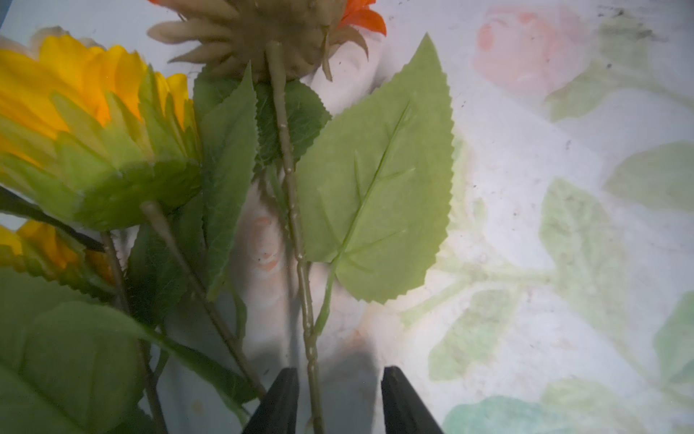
Question: How far must you still advance to be level with the stem at [300, 244] (cm)?
Answer: 2.5 cm.

Question: How much up or down, in tool terms, separates the jaws' aim from the stem at [300, 244] (cm)?
Answer: 3.8 cm up.

Question: In this picture, the stem at [300, 244] is left of the gripper or right?
Answer: Left.

